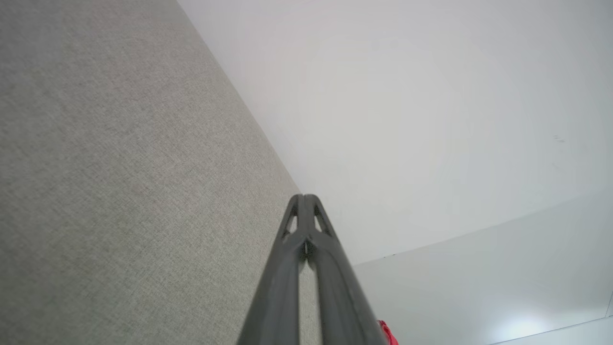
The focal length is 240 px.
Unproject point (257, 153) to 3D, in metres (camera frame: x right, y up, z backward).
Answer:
(-0.076, 0.019, -0.367)

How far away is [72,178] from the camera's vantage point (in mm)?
142

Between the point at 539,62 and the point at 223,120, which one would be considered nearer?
the point at 223,120

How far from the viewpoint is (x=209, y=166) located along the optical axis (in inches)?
9.90

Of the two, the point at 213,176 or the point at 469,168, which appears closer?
the point at 213,176

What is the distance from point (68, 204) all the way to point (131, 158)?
54 mm

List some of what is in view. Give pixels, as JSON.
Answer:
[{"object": "garment", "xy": [387, 334]}]

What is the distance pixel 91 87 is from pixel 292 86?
414 mm

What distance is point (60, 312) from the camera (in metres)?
0.117

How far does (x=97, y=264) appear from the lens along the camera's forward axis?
138 millimetres

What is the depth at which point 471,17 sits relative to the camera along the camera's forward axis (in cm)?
42.8

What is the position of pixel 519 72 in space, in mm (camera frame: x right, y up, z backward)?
(437, 193, -466)

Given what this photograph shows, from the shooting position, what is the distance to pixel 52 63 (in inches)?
6.10

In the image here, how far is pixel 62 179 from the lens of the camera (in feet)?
0.452

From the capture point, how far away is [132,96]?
8.00 inches

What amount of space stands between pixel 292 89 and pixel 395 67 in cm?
23.1

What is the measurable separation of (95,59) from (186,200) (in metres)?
0.138

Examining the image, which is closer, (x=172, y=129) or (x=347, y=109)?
(x=172, y=129)
